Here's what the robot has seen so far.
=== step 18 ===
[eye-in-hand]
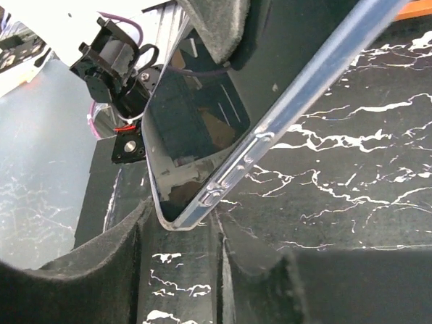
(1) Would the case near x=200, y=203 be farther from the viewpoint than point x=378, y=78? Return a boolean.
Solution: False
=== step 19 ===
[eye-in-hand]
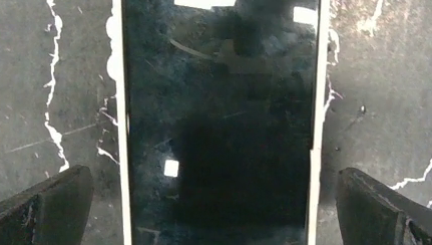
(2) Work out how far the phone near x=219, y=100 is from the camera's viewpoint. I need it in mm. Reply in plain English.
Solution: About 159 mm from the camera.
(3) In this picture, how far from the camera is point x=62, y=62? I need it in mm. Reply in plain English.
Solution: It's 172 mm away.
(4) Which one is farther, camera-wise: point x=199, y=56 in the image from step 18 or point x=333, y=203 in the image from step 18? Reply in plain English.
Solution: Point x=333, y=203 in the image from step 18.
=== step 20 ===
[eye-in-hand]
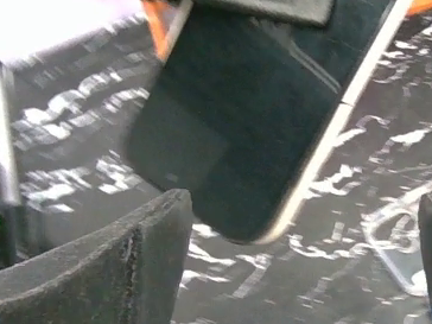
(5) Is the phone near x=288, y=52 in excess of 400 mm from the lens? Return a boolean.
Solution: False
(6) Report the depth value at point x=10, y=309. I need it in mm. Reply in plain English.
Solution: Maybe 74 mm.
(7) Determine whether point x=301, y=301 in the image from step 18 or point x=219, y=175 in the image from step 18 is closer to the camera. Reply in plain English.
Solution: Should be point x=301, y=301 in the image from step 18.
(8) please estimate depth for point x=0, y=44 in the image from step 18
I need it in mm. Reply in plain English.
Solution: Its depth is about 858 mm.
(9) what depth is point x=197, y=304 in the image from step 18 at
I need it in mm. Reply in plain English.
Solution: Roughly 326 mm from the viewpoint.
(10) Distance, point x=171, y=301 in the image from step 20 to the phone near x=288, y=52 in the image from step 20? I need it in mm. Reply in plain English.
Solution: It comes to 91 mm.
